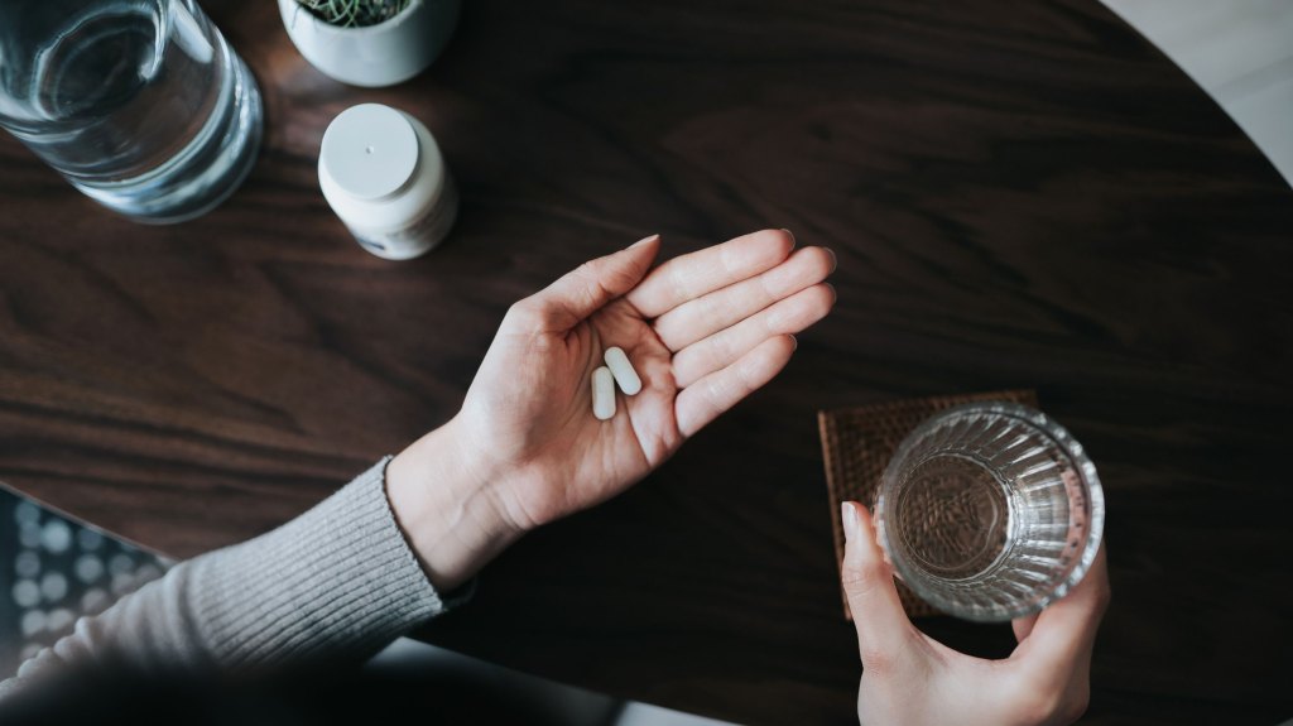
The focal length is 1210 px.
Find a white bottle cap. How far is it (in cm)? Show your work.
Location: (370, 152)
Edges: (320, 168), (417, 133)
Size in the image = sqrt((417 - 320)**2 + (168 - 133)**2) = 103 px
Physical size ~ 4.2 cm
Depth = focal length * physical size / size in the image = 1210 * 4.2 / 103 = 49.3 cm
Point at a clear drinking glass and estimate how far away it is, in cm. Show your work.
Location: (989, 511)
Edges: (875, 509), (1102, 514)
Size in the image = sqrt((1102 - 875)**2 + (514 - 509)**2) = 227 px
Physical size ~ 9.5 cm
Depth = focal length * physical size / size in the image = 1210 * 9.5 / 227 = 50.6 cm
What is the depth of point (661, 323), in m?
0.54
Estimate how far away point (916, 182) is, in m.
0.55
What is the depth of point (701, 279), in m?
0.52
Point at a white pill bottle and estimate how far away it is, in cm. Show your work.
Location: (387, 181)
Edges: (345, 110), (428, 250)
Size in the image = sqrt((428 - 345)**2 + (250 - 110)**2) = 163 px
Physical size ~ 6.7 cm
Depth = focal length * physical size / size in the image = 1210 * 6.7 / 163 = 49.7 cm
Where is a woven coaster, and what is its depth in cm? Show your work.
Location: (874, 452)
Edges: (846, 615), (916, 398)
Size in the image = sqrt((916 - 846)**2 + (615 - 398)**2) = 228 px
Physical size ~ 9.9 cm
Depth = focal length * physical size / size in the image = 1210 * 9.9 / 228 = 52.5 cm
